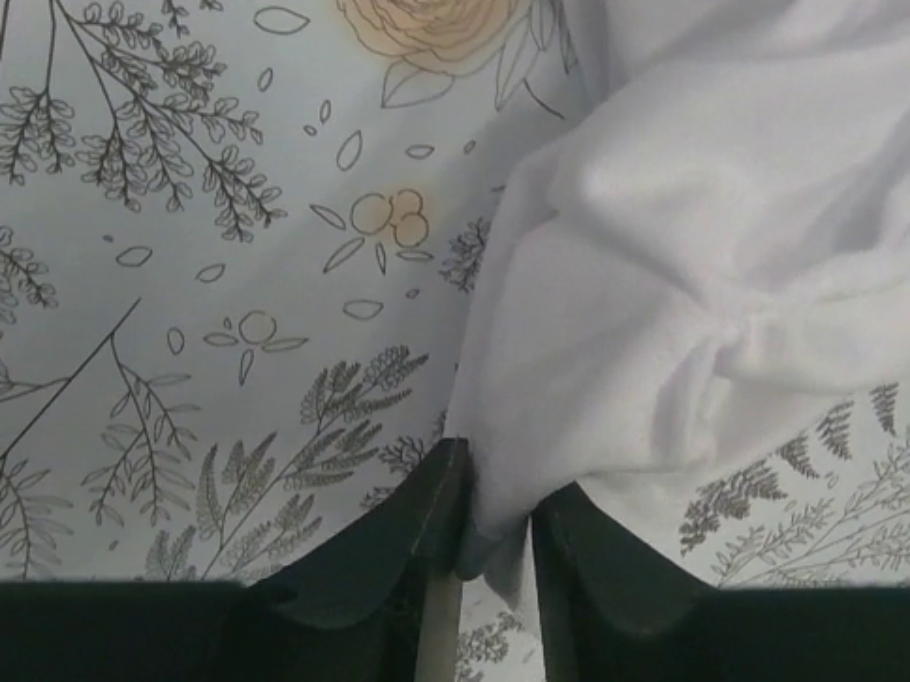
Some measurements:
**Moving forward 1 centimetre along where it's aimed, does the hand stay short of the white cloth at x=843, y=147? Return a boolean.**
True

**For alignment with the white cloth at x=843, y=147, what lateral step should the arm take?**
Right: 5.8 centimetres

